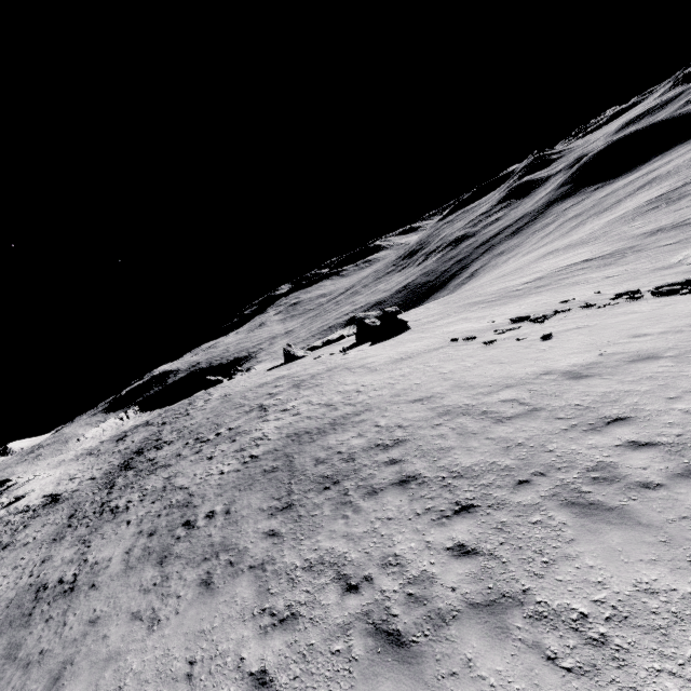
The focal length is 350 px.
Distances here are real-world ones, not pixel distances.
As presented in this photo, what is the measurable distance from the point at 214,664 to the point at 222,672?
0.37m

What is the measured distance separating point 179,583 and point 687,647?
10997mm

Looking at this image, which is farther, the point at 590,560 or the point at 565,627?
the point at 590,560

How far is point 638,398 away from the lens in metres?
8.38

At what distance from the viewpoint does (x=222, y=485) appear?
15.1 meters

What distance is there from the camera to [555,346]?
14.6 meters

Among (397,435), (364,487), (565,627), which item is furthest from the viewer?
(397,435)

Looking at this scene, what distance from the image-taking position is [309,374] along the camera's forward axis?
1152 inches

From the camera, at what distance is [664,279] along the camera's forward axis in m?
24.0

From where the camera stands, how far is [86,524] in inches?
800

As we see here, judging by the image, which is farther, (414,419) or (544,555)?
(414,419)

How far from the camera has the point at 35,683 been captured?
897 cm

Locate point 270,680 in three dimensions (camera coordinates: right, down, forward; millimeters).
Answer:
(-1267, 5659, 5832)

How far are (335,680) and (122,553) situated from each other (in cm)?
1263

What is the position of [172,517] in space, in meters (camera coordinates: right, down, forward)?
(-7.32, 7.27, 14.59)

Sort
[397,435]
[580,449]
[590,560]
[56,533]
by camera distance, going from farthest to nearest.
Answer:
1. [56,533]
2. [397,435]
3. [580,449]
4. [590,560]

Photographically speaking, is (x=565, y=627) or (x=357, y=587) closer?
(x=565, y=627)

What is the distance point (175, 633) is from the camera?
8.05 m

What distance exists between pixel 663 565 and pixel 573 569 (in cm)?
110

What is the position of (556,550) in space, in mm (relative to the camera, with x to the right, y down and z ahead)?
(3429, 3324, 5613)

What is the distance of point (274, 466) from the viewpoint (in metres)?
14.3

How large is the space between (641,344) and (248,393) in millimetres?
28282

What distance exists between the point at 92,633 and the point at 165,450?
1905cm
